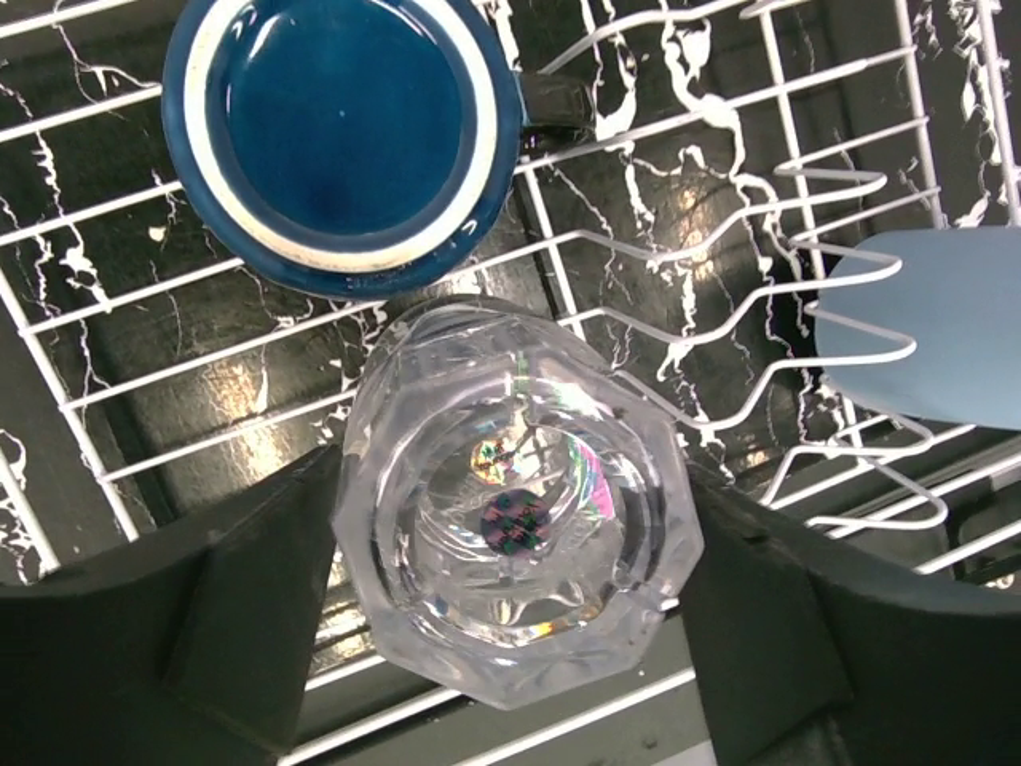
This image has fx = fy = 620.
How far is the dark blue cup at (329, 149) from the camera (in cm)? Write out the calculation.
Actual size ≈ 8.0 cm
Edges: (169, 149), (520, 149)
Apparent size = 520 - 169 = 351 px
Depth = focal length × actual size / apparent size = 620 × 8.0 / 351 = 14.1 cm
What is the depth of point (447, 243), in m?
0.15
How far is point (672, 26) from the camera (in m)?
0.26
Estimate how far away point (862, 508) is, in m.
0.31
